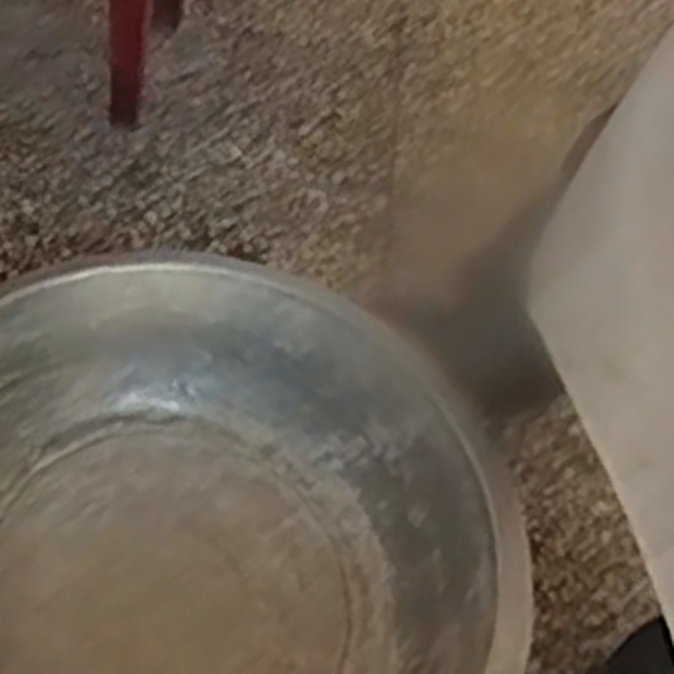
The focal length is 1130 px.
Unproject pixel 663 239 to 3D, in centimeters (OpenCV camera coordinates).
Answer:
(19.6, -6.1, 72.1)

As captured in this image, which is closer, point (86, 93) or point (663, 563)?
point (663, 563)

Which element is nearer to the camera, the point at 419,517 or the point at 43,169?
the point at 419,517

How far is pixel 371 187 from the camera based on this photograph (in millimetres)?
1358

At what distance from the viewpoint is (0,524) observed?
996 millimetres

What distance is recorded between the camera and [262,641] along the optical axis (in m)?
0.987

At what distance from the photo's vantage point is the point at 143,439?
3.535 ft

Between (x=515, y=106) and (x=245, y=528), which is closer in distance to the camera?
(x=245, y=528)

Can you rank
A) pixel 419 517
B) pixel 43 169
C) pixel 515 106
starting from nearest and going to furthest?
pixel 419 517 < pixel 43 169 < pixel 515 106

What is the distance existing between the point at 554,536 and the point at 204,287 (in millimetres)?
394

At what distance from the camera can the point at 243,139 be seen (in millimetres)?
1376

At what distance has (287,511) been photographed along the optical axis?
3.477 ft

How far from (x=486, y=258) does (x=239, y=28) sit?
0.497 metres

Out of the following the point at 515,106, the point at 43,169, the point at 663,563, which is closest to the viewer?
the point at 663,563

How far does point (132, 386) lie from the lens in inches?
42.93

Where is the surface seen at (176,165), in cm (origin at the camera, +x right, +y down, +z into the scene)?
(-19.1, -20.5, 133.3)

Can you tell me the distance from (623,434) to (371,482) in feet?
1.146

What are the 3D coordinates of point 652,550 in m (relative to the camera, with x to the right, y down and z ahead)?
(0.185, 0.125, 0.724)

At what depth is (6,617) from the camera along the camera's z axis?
36.97 inches

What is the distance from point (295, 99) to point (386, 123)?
120 millimetres

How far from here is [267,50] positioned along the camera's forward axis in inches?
59.03

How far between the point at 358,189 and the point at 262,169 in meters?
0.117

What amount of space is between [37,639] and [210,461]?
0.233m
